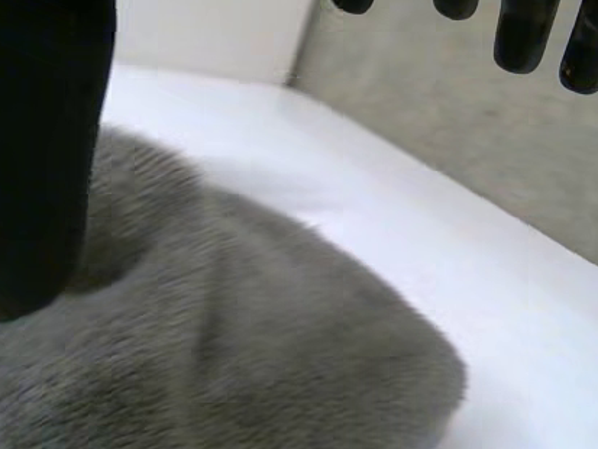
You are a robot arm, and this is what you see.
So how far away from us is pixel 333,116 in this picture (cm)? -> 86.8 centimetres
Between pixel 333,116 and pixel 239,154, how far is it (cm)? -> 33.1 centimetres
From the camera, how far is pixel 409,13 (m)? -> 0.796 metres
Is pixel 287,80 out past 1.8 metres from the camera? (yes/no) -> no
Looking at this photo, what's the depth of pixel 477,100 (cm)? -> 73.0 centimetres
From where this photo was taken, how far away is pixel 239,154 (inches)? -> 22.5 inches
